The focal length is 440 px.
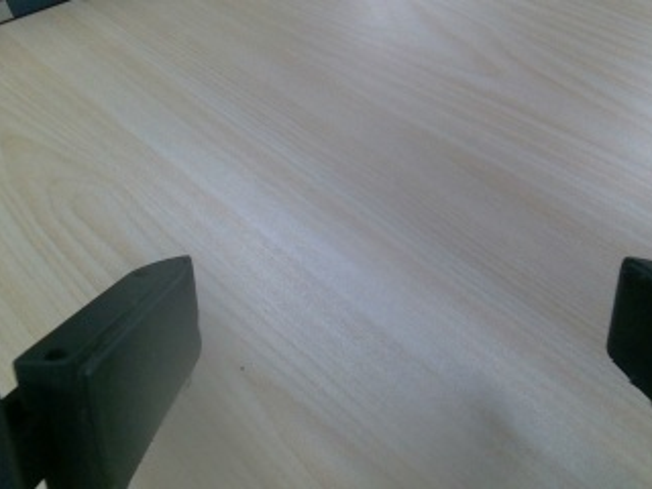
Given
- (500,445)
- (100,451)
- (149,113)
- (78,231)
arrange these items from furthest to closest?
1. (149,113)
2. (78,231)
3. (500,445)
4. (100,451)

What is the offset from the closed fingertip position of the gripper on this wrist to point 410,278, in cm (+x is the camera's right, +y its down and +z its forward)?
(1.2, 0.6, 4.4)

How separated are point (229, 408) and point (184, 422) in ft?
0.045

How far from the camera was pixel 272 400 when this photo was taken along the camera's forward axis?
0.140 m

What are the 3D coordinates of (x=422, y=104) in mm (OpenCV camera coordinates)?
(44, -62, 195)

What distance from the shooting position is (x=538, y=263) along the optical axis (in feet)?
0.506

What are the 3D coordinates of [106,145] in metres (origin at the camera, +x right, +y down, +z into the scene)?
(-0.093, -0.042, 0.196)

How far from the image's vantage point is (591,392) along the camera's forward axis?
132 millimetres

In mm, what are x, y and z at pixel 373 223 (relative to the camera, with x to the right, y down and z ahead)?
(19, -8, 168)

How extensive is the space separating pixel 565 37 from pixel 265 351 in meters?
0.207

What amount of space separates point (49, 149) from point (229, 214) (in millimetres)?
88

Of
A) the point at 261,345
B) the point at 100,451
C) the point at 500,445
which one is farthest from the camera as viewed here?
the point at 261,345

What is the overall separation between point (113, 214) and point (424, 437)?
0.459ft

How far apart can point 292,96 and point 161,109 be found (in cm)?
5.8

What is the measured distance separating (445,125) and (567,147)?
5.2 centimetres

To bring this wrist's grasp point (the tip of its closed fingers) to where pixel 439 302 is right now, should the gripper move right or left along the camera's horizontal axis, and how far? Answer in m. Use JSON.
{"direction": "right", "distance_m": 0.021}

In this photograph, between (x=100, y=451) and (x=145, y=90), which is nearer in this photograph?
(x=100, y=451)

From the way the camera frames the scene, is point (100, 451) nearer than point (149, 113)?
Yes

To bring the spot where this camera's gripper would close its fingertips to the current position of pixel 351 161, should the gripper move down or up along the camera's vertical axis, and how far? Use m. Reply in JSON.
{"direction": "up", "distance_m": 0.040}

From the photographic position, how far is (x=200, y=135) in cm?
19.5

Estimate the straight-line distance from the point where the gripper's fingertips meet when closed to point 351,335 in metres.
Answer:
0.044

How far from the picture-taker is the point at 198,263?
6.51 inches

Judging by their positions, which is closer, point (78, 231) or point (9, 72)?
point (78, 231)

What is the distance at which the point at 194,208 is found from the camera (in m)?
0.177

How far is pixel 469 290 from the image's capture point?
0.152 metres

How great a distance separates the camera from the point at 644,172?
17.0cm

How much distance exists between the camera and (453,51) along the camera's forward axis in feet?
0.691
